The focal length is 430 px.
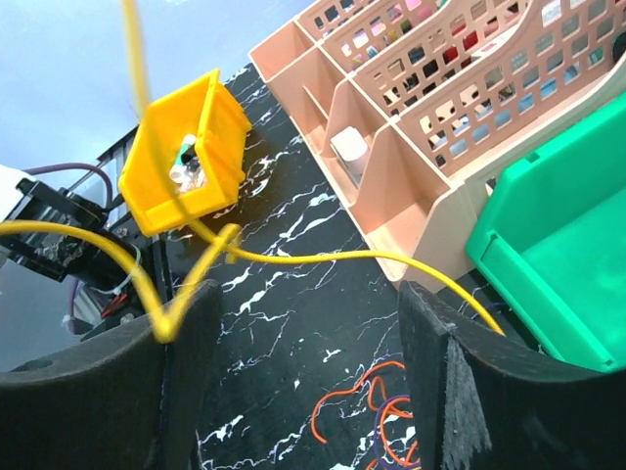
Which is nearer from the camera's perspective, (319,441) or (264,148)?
(319,441)

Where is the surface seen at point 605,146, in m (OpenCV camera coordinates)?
(0.171, -0.052, 0.239)

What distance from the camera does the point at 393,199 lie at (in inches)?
13.68

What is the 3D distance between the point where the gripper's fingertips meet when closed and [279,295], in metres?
0.24

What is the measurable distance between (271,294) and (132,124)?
485 millimetres

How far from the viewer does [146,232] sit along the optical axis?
48.3 cm

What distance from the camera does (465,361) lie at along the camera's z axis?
7.7 centimetres

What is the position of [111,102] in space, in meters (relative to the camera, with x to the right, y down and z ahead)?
(-0.319, -0.210, 0.683)

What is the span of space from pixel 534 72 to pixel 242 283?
12.16 inches

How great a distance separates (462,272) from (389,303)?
0.06 m

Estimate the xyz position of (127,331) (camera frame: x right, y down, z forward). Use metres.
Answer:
(-0.042, 0.022, 0.097)

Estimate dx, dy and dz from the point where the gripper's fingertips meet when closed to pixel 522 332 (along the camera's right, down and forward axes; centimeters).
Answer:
(13.7, 4.3, 11.6)

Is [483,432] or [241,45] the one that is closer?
[483,432]

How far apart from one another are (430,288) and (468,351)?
229 mm

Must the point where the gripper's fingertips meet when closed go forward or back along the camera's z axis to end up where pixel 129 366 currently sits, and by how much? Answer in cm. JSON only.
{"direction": "back", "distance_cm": 7.0}

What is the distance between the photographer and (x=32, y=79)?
629mm

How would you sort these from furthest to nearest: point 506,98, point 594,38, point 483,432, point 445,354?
point 506,98, point 594,38, point 445,354, point 483,432

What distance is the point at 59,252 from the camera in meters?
0.41

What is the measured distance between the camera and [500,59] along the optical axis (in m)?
0.29

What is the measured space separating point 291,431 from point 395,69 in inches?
12.17

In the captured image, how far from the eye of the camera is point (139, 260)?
495 millimetres

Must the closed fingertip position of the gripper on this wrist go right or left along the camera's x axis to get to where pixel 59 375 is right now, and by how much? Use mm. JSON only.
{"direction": "left", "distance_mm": 37}

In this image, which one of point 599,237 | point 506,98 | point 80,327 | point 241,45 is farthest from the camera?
point 241,45

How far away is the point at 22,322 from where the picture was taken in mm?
583

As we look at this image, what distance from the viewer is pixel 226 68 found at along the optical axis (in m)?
0.70

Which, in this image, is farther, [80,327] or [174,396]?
[80,327]

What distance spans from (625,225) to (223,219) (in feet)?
1.23
